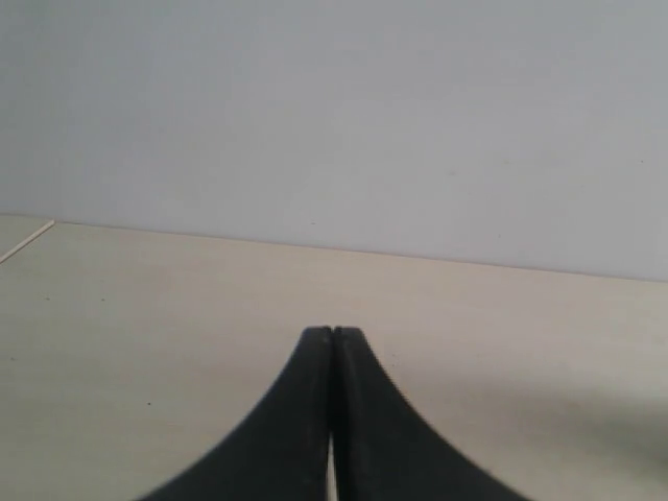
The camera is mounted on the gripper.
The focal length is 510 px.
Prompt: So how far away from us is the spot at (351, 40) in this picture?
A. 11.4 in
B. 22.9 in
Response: B

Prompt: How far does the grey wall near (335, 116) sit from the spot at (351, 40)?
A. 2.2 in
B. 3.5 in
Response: B

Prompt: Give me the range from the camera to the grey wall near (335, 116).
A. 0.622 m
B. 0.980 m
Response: A

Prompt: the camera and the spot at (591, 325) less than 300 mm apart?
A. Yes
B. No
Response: B

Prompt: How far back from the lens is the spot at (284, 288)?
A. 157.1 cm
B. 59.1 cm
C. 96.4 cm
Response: B

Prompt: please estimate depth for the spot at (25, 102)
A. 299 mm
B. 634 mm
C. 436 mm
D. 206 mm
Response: B

